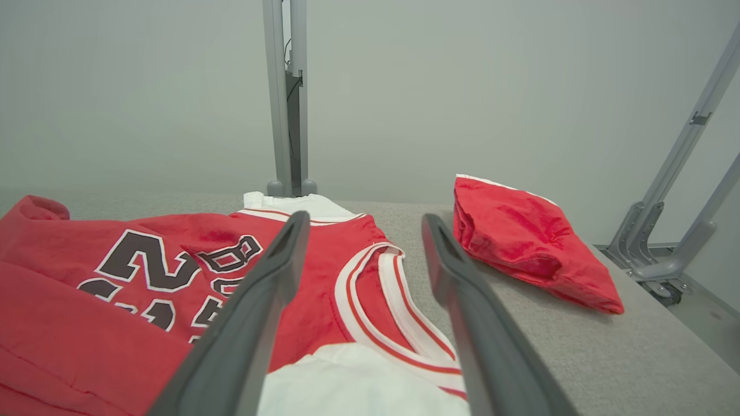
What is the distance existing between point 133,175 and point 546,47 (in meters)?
1.017

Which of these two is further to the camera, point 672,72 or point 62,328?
point 672,72

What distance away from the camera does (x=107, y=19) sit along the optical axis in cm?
52.8

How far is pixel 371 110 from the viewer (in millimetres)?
664

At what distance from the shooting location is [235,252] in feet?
0.830

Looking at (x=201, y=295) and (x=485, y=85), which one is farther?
(x=485, y=85)

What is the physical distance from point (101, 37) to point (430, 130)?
72.3cm

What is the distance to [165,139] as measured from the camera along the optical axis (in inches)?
25.71

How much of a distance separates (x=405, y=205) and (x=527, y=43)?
19.32 inches

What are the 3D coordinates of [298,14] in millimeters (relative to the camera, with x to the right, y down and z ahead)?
(-144, -391, 562)

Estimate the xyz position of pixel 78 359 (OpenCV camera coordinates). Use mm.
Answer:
(-171, 89, 158)

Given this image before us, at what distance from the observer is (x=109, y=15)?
52.4cm

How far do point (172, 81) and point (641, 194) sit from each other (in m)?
1.257

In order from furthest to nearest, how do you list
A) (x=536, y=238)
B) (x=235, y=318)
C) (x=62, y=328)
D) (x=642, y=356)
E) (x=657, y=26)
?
(x=657, y=26), (x=536, y=238), (x=642, y=356), (x=62, y=328), (x=235, y=318)

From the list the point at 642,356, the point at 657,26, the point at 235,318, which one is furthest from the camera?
the point at 657,26

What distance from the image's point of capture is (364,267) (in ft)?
0.859

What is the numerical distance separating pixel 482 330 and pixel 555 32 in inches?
30.01

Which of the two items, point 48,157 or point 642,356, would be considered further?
point 48,157

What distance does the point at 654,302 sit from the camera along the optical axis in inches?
11.18

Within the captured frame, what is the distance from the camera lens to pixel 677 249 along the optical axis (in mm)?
780

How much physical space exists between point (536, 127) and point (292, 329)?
743mm

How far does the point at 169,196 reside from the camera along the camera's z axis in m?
0.386

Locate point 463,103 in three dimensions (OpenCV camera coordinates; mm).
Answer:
(219, -246, 664)
